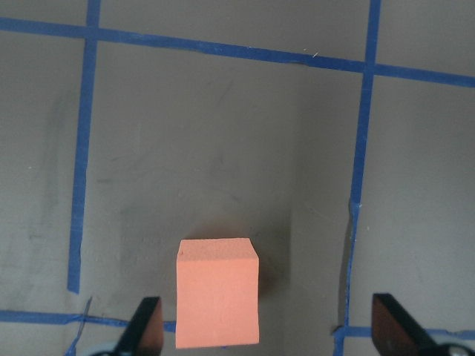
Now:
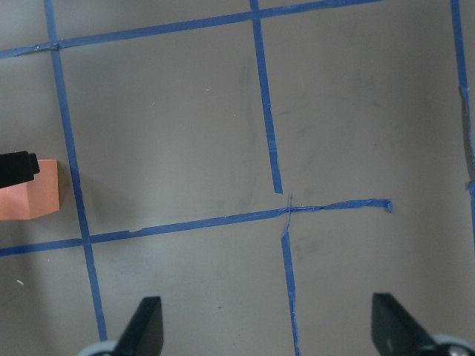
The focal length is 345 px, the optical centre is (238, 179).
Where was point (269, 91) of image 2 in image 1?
[89, 145]
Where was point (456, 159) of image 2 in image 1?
[326, 294]
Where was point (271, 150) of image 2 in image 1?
[74, 228]
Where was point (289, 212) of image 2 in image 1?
[81, 322]
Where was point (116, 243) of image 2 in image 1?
out of view
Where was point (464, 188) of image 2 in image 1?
[328, 333]
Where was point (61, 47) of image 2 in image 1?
out of view
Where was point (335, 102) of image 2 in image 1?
[181, 183]
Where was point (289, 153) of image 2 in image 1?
[100, 239]
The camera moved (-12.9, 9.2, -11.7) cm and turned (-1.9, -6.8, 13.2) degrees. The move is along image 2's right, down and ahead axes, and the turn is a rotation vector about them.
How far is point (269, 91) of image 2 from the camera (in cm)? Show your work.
Same point in image 1: (89, 145)
Lens distortion: small
With the camera's turn undone = (89, 145) rotated by (1.9, 6.8, -13.2) degrees = (130, 164)
Disparity in x = 130 − 269 = -139 px
Pixels from centre = 130 − 238 = -108 px
Depth = (focal length × move right − pixels from centre × move ahead) / disparity = (345 × (-12.9) − (-108) × (-11.7)) / (-139) = (-4450.5 − 1263.6) / (-139) = -5714.1 / (-139) = 41.1 cm
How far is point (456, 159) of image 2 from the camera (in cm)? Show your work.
Same point in image 1: (326, 294)
Lens distortion: small
With the camera's turn undone = (326, 294) rotated by (1.9, 6.8, -13.2) degrees = (394, 258)
Disparity in y = 258 − 159 = 99 px
Pixels from centre = 258 − 179 = 79 px
Depth = (focal length × move down − pixels from centre × move ahead) / disparity = (345 × 9.2 − 79 × (-11.7)) / 99 = (3174 − (-924.3)) / 99 = 4098.3 / 99 = 41.4 cm
